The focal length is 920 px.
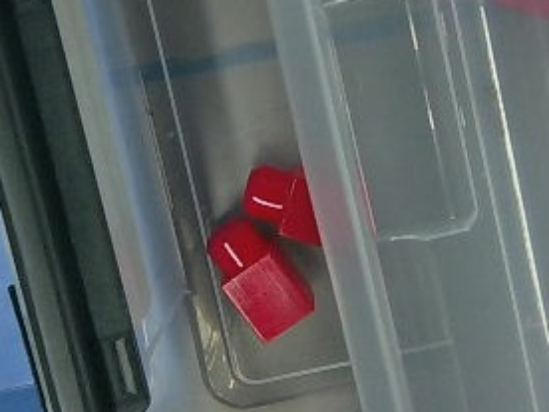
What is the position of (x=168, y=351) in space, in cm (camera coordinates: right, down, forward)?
(-5.2, 7.0, 45.3)

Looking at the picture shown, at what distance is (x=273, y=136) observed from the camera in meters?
0.47

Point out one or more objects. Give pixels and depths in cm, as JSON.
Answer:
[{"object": "black latch", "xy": [42, 194], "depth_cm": 29.0}]

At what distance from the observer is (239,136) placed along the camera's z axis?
0.47 meters

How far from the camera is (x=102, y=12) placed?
1.428 feet

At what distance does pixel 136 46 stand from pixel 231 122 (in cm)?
6.1

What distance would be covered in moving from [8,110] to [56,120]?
1.5cm

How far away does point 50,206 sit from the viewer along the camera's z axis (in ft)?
0.96

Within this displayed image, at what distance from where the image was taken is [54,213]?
0.29 meters

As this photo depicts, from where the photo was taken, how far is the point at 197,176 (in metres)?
0.47

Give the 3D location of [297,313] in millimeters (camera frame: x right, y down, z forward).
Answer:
(11, 53, 460)

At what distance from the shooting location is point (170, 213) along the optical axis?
18.66 inches

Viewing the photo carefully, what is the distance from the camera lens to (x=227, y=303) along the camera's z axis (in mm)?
485

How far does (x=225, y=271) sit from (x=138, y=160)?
0.230ft

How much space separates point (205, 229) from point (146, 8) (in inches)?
4.58
